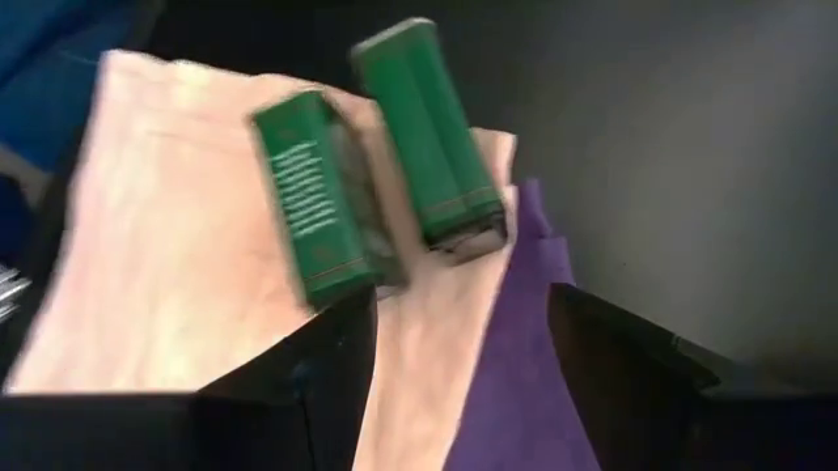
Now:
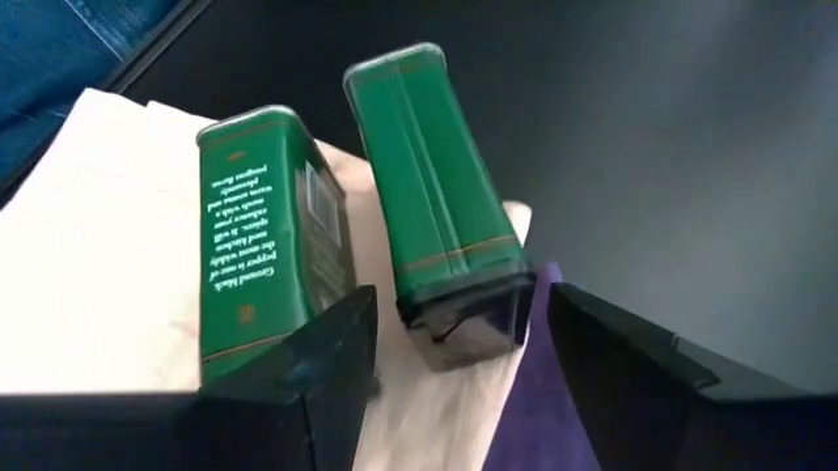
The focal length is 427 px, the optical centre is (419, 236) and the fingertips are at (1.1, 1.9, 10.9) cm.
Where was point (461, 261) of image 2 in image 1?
[461, 204]
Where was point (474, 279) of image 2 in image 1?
[470, 216]
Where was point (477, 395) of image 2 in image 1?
[480, 280]
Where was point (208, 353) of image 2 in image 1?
[305, 277]
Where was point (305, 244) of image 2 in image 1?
[350, 195]
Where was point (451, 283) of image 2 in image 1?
[455, 220]
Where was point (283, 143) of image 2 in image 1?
[319, 119]
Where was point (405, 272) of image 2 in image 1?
[423, 214]
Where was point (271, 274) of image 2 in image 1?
[333, 222]
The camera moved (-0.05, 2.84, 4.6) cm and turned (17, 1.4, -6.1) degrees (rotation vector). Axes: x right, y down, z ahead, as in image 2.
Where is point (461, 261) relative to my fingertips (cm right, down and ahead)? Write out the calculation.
Match in image 1: (461, 204)
Lens distortion: small
Without the rotation = (461, 204) rotated by (-17, -1.4, 6.1) degrees = (448, 336)
Disparity in y = 336 - 261 = 75 px
Pixels from centre = 336 - 236 = 100 px
Depth = (focal length * move down - pixels from centre * move ahead) / disparity = (427 * 2.84 - 100 * 4.6) / 75 = (1212.68 - 460) / 75 = 752.68 / 75 = 10.0 cm
Right of the camera = (x - centre x) * depth / focal length = (461 - 419) * 10.0 / 427 = 1.0 cm
Down from the camera = (y - centre y) * depth / focal length = (261 - 236) * 10.0 / 427 = 0.6 cm
Offset = (right, down, depth) - fingertips = (1.0, 0.6, 10.0) - (1.1, 1.9, 10.9) = (-0.1, -1.3, -0.9) cm
Would closing now pinch that exact spot? maybe
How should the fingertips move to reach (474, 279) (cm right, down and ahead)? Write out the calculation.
Match in image 1: (470, 216)
Lens distortion: small
Without the rotation = (470, 216) rotated by (-17, -1.4, 6.1) degrees = (456, 350)
Disparity in y = 350 - 279 = 71 px
Pixels from centre = 350 - 236 = 114 px
Depth = (focal length * move down - pixels from centre * move ahead) / disparity = (427 * 2.84 - 114 * 4.6) / 71 = (1212.68 - 524.4) / 71 = 688.28 / 71 = 9.7 cm
Right of the camera = (x - centre x) * depth / focal length = (474 - 419) * 9.7 / 427 = 1.2 cm
Down from the camera = (y - centre y) * depth / focal length = (279 - 236) * 9.7 / 427 = 1.0 cm
Offset = (right, down, depth) - fingertips = (1.2, 1.0, 9.7) - (1.1, 1.9, 10.9) = (0.1, -0.9, -1.2) cm
Would closing now pinch that exact spot? maybe
